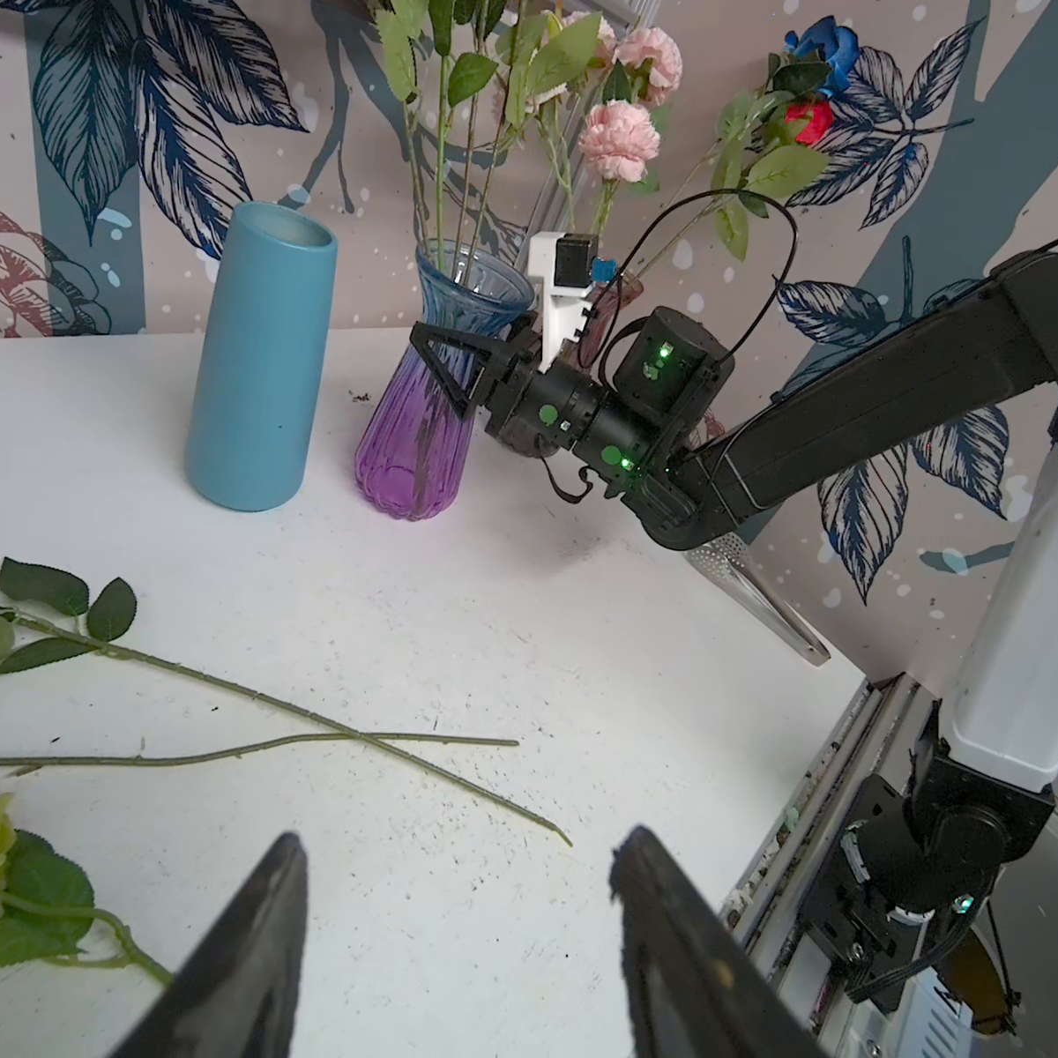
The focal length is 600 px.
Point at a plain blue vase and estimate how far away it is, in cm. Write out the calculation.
Pixel: (267, 328)
Opposite edges: (203, 348), (322, 369)
Size in the image = sqrt((322 - 203)^2 + (369 - 348)^2) = 121 px
Real size ≈ 8.5 cm
Depth = focal length * real size / size in the image = 600 * 8.5 / 121 = 42.1 cm
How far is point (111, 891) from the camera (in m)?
0.301
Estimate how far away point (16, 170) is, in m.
0.505
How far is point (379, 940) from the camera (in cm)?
32.8
